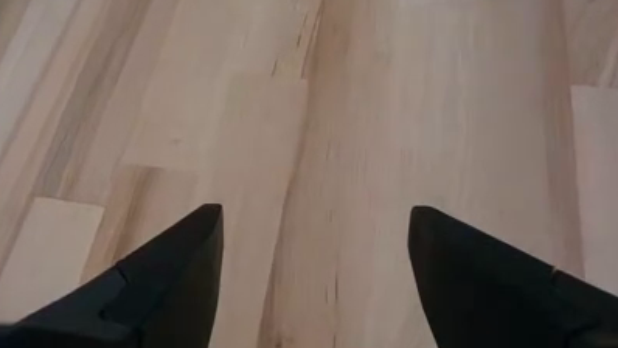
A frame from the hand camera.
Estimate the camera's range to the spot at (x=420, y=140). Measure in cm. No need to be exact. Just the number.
26

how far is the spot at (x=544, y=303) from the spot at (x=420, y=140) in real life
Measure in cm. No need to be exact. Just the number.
20

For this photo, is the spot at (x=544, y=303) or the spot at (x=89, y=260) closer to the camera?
spot at (x=544, y=303)

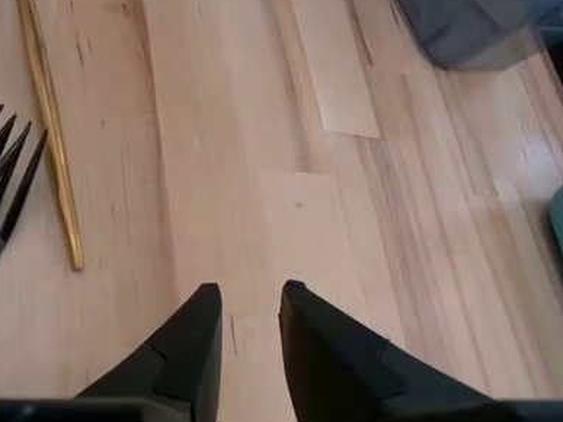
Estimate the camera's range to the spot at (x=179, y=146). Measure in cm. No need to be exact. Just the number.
20

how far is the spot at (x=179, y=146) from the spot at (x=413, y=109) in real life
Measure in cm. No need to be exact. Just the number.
17

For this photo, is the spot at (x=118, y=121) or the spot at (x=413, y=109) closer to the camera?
spot at (x=118, y=121)

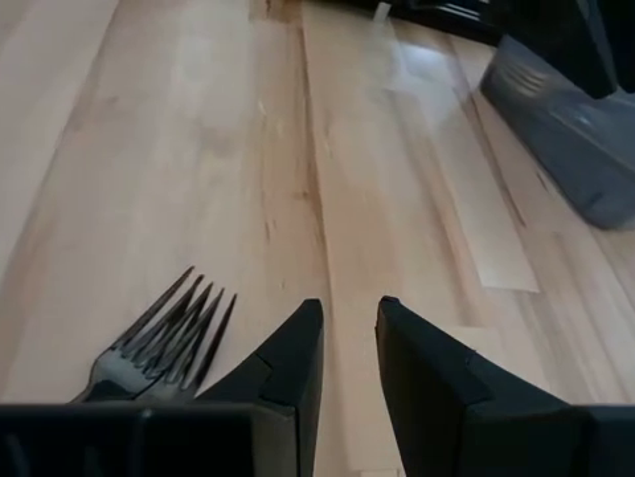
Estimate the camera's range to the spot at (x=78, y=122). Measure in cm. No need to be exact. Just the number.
23

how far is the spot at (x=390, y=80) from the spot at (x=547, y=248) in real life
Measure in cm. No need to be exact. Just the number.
18

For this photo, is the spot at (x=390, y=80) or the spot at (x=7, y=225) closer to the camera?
spot at (x=7, y=225)

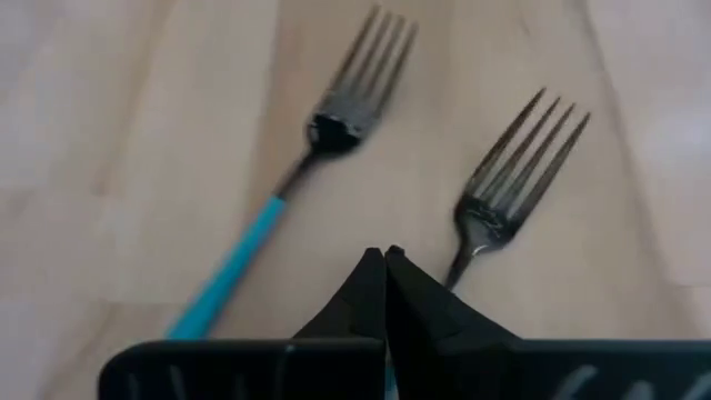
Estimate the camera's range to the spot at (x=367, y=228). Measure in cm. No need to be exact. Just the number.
11

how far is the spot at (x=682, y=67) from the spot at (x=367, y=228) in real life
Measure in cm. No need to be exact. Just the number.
15

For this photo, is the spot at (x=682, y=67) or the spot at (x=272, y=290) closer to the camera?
spot at (x=272, y=290)

